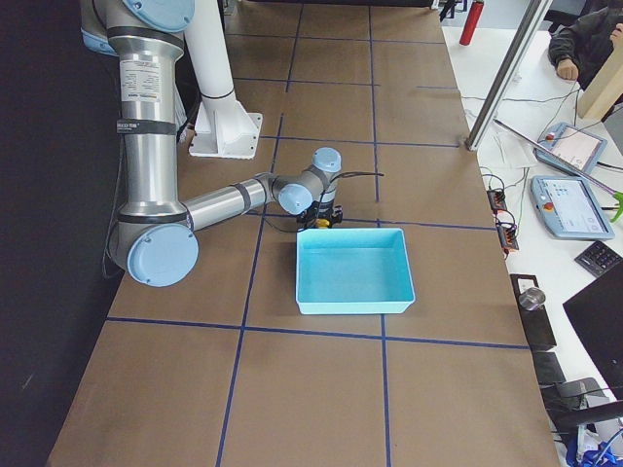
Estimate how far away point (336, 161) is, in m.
0.916
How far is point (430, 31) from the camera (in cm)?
198.3
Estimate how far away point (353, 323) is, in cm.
103.1
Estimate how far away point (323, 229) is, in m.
1.108
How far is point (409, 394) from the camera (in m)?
0.925
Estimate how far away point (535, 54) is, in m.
2.051
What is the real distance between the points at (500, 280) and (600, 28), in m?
1.777
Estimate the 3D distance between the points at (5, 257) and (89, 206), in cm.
31.3
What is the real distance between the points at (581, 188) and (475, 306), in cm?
79.8
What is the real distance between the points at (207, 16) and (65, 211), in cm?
68.6
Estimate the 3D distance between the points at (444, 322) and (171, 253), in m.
0.782
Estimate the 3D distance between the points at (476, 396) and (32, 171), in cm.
120.1
